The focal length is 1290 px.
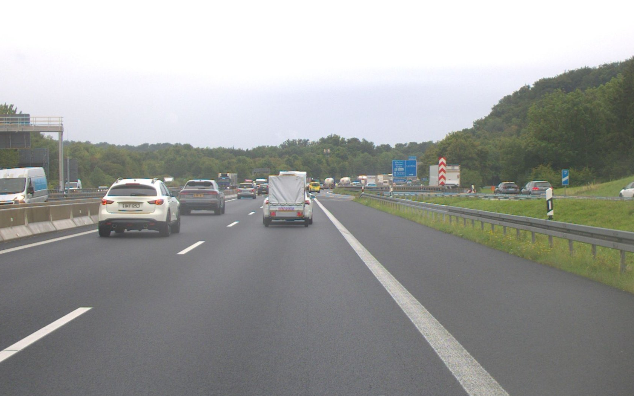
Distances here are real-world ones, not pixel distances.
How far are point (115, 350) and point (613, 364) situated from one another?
173 inches

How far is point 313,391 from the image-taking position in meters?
9.52

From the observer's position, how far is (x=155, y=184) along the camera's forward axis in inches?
1386

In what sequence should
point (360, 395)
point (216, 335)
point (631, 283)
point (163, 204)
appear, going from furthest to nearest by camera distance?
point (163, 204), point (631, 283), point (216, 335), point (360, 395)

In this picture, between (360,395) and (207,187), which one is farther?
(207,187)

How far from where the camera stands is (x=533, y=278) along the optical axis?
20646 mm

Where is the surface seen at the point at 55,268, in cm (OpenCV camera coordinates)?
(-458, 122, 2262)

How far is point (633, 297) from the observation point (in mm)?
17435

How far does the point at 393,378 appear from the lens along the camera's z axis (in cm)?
1011

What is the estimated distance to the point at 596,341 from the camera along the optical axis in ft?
40.8

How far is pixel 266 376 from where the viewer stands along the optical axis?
10076mm

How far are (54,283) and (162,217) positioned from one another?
15829 millimetres

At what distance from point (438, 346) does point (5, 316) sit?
210 inches

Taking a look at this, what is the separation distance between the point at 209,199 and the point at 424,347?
49.1 m

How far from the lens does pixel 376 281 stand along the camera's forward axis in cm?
1963

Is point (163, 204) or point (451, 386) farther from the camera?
point (163, 204)

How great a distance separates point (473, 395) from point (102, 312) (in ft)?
22.1

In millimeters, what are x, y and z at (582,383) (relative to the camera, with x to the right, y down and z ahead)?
(2029, 1408, 9879)

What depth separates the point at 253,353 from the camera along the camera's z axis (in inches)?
451

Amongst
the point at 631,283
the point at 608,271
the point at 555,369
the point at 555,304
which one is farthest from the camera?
the point at 608,271

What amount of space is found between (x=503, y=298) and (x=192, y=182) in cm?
4453

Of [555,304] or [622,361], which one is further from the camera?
[555,304]

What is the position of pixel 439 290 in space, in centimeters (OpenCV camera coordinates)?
(172, 129, 1812)
